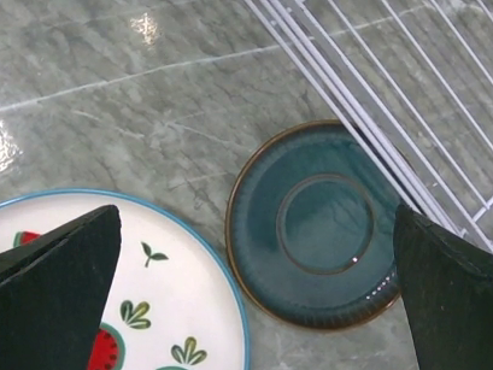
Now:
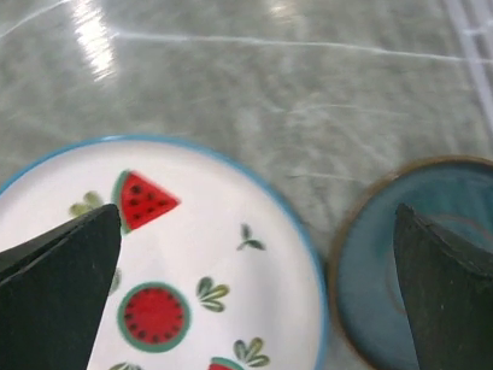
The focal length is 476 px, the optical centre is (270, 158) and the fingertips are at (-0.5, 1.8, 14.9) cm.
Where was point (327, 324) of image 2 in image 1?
[245, 304]
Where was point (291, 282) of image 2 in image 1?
[202, 280]
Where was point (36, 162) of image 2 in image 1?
out of view
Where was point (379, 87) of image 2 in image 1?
[219, 89]
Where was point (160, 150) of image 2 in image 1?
[45, 203]
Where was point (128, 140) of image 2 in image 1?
[12, 204]
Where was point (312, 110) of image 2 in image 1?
[170, 126]
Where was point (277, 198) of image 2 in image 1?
[165, 210]
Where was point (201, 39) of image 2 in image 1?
[51, 96]
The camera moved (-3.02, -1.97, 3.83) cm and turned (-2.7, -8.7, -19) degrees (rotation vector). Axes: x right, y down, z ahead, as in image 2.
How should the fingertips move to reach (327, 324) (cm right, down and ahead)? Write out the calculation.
Match in image 1: (245, 304)
Lens distortion: small
Without the rotation = (245, 304) rotated by (2.7, 8.7, 19) degrees = (274, 276)
Shift in x = 274 − 327 = -53 px
Pixels from centre = 274 − 270 = 4 px
Depth = (focal length × move right − pixels from centre × move ahead) ÷ shift = (476 × (-3.02) − 4 × 3.83) ÷ (-53) = (-1437.52 − 15.32) ÷ (-53) = -1452.84 ÷ (-53) = 27.4 cm
Right of the camera = (x − centre x) × depth ÷ focal length = (327 − 270) × 27.4 ÷ 476 = 3.3 cm
Down from the camera = (y − centre y) × depth ÷ focal length = (324 − 158) × 27.4 ÷ 476 = 9.6 cm
Offset = (right, down, depth) − fingertips = (3.3, 9.6, 27.4) − (-0.5, 1.8, 14.9) = (3.8, 7.8, 12.5) cm
Between the fingers? no
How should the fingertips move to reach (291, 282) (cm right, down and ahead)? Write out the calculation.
Match in image 1: (202, 280)
Lens distortion: small
Without the rotation = (202, 280) rotated by (2.7, 8.7, 19) degrees = (242, 239)
Shift in x = 242 − 291 = -49 px
Pixels from centre = 242 − 270 = -28 px
Depth = (focal length × move right − pixels from centre × move ahead) ÷ shift = (476 × (-3.02) − (-28) × 3.83) ÷ (-49) = (-1437.52 − (-107.24)) ÷ (-49) = -1330.28 ÷ (-49) = 27.1 cm
Right of the camera = (x − centre x) × depth ÷ focal length = (291 − 270) × 27.1 ÷ 476 = 1.2 cm
Down from the camera = (y − centre y) × depth ÷ focal length = (282 − 158) × 27.1 ÷ 476 = 7.1 cm
Offset = (right, down, depth) − fingertips = (1.2, 7.1, 27.1) − (-0.5, 1.8, 14.9) = (1.7, 5.3, 12.2) cm
Between the fingers? no
